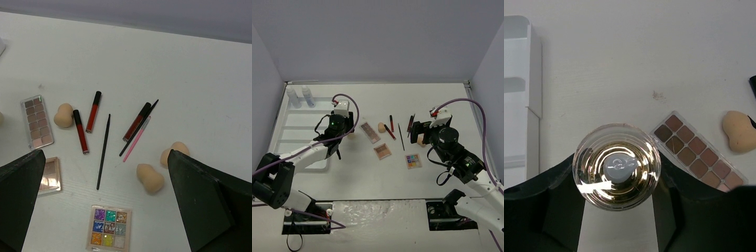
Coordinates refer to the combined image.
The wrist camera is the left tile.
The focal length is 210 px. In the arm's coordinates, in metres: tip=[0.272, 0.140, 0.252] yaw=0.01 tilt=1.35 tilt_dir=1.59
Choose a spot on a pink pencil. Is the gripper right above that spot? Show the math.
Pink pencil: at (136, 138)
Spot straight below the gripper: (114, 202)
Gap right in the picture ~ 0.047 m
Gap up in the picture ~ 0.124 m
Picture right, in the arm's axes = (cos(yaw), sin(yaw)) = (cos(0.01), sin(0.01)) = (1.000, 0.010)
Picture up, in the arm's axes = (-sin(yaw), cos(yaw)) = (-0.010, 1.000)
Move = gap right * picture right + gap up * picture up = 0.047 * (1.000, 0.010) + 0.124 * (-0.010, 1.000) = (0.046, 0.124) m
Target = tip + move = (0.272, 0.140) + (0.046, 0.124) = (0.318, 0.264) m
Length of the move = sqrt(0.046**2 + 0.124**2) = 0.132 m
Lined up (within 0.02 m)? 0.132 >= 0.02, so no
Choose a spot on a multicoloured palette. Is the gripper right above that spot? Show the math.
Multicoloured palette: at (107, 235)
Spot straight below the gripper: (114, 202)
Gap right in the picture ~ -0.014 m
Gap up in the picture ~ -0.052 m
Picture right, in the arm's axes = (cos(yaw), sin(yaw)) = (cos(0.01), sin(0.01)) = (1.000, 0.010)
Picture up, in the arm's axes = (-sin(yaw), cos(yaw)) = (-0.010, 1.000)
Move = gap right * picture right + gap up * picture up = -0.014 * (1.000, 0.010) + (-0.052) * (-0.010, 1.000) = (-0.013, -0.052) m
Target = tip + move = (0.272, 0.140) + (-0.013, -0.052) = (0.259, 0.088) m
Length of the move = sqrt((-0.013)**2 + (-0.052)**2) = 0.054 m
Lined up (within 0.02 m)? 0.054 >= 0.02, so no
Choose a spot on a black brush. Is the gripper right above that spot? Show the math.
Black brush: at (104, 152)
Spot straight below the gripper: (114, 202)
Gap right in the picture ~ -0.020 m
Gap up in the picture ~ 0.096 m
Picture right, in the arm's axes = (cos(yaw), sin(yaw)) = (cos(0.01), sin(0.01)) = (1.000, 0.010)
Picture up, in the arm's axes = (-sin(yaw), cos(yaw)) = (-0.010, 1.000)
Move = gap right * picture right + gap up * picture up = -0.020 * (1.000, 0.010) + 0.096 * (-0.010, 1.000) = (-0.021, 0.096) m
Target = tip + move = (0.272, 0.140) + (-0.021, 0.096) = (0.251, 0.236) m
Length of the move = sqrt((-0.021)**2 + 0.096**2) = 0.098 m
Lined up (within 0.02 m)? 0.098 >= 0.02, so no
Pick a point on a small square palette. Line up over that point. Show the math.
Small square palette: at (48, 176)
Spot straight below the gripper: (114, 202)
Gap right in the picture ~ -0.127 m
Gap up in the picture ~ 0.048 m
Picture right, in the arm's axes = (cos(yaw), sin(yaw)) = (cos(0.01), sin(0.01)) = (1.000, 0.010)
Picture up, in the arm's axes = (-sin(yaw), cos(yaw)) = (-0.010, 1.000)
Move = gap right * picture right + gap up * picture up = -0.127 * (1.000, 0.010) + 0.048 * (-0.010, 1.000) = (-0.127, 0.047) m
Target = tip + move = (0.272, 0.140) + (-0.127, 0.047) = (0.145, 0.187) m
Length of the move = sqrt((-0.127)**2 + 0.047**2) = 0.135 m
Lined up already (within 0.02 m)? 0.135 >= 0.02, so no
